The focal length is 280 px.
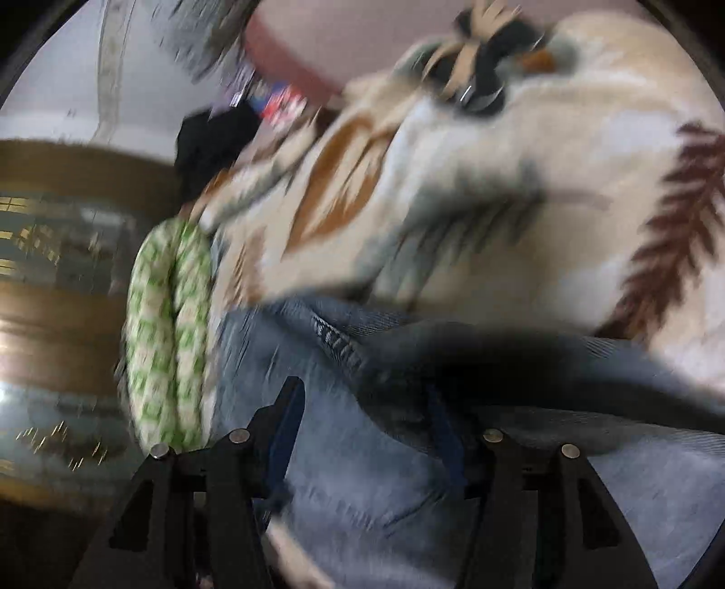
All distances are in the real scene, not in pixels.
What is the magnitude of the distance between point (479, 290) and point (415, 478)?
4.23 inches

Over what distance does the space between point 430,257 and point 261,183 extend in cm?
28.2

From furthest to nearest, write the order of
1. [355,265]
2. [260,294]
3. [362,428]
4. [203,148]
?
[203,148], [260,294], [355,265], [362,428]

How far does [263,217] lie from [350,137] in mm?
167

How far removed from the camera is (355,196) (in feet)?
0.699

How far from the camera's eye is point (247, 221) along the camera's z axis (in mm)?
361

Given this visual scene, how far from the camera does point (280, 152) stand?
0.306 metres

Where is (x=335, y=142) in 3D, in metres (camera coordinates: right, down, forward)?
(-0.025, -0.162, 0.231)

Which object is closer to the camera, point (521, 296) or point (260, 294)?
point (521, 296)

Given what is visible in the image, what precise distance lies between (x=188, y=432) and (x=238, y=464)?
462mm

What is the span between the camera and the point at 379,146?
0.637 feet

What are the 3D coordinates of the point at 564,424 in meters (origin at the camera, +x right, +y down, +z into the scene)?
(0.088, 0.049, 0.089)

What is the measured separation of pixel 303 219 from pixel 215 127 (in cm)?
30.7

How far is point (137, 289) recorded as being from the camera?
1.154 feet

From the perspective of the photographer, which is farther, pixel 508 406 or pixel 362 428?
pixel 362 428

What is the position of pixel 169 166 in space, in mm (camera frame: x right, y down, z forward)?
(-780, -586, 813)

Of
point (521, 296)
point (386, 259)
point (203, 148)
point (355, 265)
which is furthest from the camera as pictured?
point (203, 148)

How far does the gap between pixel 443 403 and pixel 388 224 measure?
0.427 feet

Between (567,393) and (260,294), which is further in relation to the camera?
(260,294)

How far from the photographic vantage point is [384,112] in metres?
0.184

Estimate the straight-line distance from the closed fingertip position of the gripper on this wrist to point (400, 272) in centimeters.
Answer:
7.9

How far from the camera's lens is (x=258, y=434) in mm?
78

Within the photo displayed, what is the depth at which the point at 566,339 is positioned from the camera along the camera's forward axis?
0.301 ft

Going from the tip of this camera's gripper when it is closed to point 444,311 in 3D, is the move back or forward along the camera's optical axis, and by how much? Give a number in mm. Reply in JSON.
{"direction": "forward", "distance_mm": 23}

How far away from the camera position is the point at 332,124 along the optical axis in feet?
0.776

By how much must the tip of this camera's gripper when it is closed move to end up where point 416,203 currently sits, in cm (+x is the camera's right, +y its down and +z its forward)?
(3.4, -10.6, 3.8)

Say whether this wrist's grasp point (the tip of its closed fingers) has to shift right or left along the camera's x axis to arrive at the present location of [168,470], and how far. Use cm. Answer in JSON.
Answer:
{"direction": "left", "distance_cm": 5.7}
